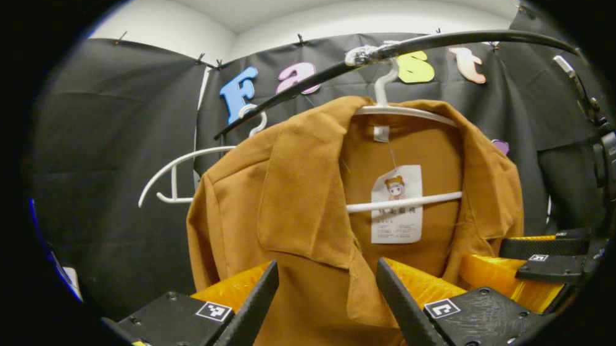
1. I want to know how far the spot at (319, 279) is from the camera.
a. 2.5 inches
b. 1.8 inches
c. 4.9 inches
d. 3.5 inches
c. 4.9 inches
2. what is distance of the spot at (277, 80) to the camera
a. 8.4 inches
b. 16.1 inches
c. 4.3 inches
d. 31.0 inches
d. 31.0 inches
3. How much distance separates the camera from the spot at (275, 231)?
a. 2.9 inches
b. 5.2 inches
b. 5.2 inches
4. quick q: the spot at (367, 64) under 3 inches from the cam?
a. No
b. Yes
a. No
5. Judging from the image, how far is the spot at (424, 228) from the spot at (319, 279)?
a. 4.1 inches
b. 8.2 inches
a. 4.1 inches
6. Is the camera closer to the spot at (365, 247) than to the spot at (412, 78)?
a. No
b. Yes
b. Yes
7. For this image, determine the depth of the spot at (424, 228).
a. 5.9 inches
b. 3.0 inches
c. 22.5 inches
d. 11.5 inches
a. 5.9 inches
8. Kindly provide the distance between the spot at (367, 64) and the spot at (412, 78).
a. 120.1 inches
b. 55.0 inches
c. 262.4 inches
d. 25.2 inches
d. 25.2 inches
